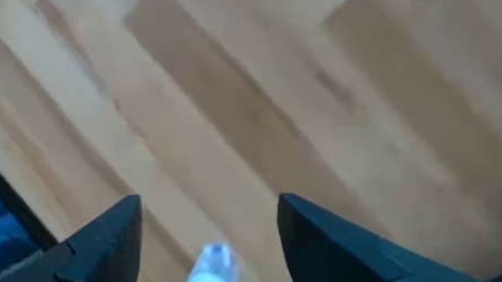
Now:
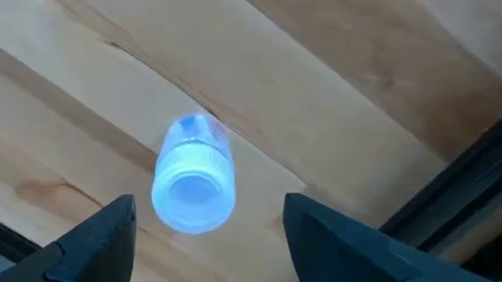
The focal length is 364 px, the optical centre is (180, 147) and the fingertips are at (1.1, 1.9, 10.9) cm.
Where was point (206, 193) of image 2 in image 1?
out of view
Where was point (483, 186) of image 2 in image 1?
out of view
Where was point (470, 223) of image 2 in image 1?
out of view
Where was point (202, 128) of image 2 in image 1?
[222, 258]
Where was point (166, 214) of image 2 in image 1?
out of view
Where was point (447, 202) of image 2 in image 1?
out of view
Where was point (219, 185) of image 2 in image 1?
out of view
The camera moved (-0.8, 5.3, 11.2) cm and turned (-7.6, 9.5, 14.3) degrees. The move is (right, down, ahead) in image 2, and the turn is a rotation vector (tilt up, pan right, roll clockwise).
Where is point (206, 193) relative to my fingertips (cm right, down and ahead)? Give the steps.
Same point in image 1: out of view, so can't triangulate
Depth ≈ 13.9 cm
Right of the camera = (x − centre x) × depth ÷ focal length = (206 − 180) × 13.9 ÷ 364 = 1.0 cm
Down from the camera = (y − centre y) × depth ÷ focal length = (193 − 147) × 13.9 ÷ 364 = 1.8 cm
From the fingertips = (right, down, depth) − fingertips = (1.0, 1.8, 13.9) − (1.1, 1.9, 10.9) = (-0.1, -0.1, 3.0) cm
Between the fingers? no
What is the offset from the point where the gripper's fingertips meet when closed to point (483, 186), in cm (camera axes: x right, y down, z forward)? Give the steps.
Same point in image 1: out of view, so can't triangulate
Depth ≈ 18.5 cm
Right of the camera ≈ 15.7 cm
Down from the camera ≈ 2.0 cm
From the fingertips = (right, down, depth) − fingertips = (15.7, 2.0, 18.5) − (1.1, 1.9, 10.9) = (14.6, 0.1, 7.6) cm
Between the fingers? no
